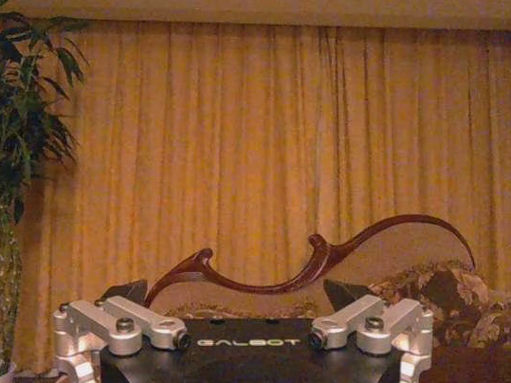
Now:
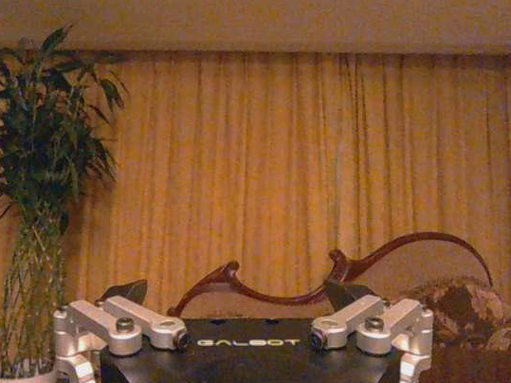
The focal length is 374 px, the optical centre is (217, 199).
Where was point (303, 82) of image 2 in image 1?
[281, 56]
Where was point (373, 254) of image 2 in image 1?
[354, 239]
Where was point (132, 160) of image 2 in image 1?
[96, 141]
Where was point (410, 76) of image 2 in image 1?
[392, 52]
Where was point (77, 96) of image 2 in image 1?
[28, 66]
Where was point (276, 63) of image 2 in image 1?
[252, 37]
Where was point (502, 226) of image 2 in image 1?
[483, 208]
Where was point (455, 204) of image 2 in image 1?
[436, 186]
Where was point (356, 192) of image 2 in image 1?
[336, 174]
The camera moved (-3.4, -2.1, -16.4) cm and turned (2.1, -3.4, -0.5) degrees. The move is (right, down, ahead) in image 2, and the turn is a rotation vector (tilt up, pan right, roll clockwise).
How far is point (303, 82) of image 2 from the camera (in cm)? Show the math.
Match in image 1: (281, 56)
Lens distortion: small
Corrected for the turn = (281, 56) rotated by (-2.1, 3.4, 0.5) degrees = (304, 71)
Shift in y = 71 - 82 = -11 px
Pixels from centre = 71 - 199 = -128 px
Depth = (focal length * move down - pixels from centre * move ahead) / shift = (374 * (-2.1) - (-128) * (-16.4)) / (-11) = (-785.4 - 2099.2) / (-11) = -2884.6 / (-11) = 262.2 cm
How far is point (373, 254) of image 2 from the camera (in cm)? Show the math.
Match in image 1: (354, 239)
Lens distortion: small
Corrected for the turn = (354, 239) rotated by (-2.1, 3.4, 0.5) degrees = (380, 255)
Shift in x = 380 - 373 = 7 px, too small to triangulate
Depth ~ 200.6 cm
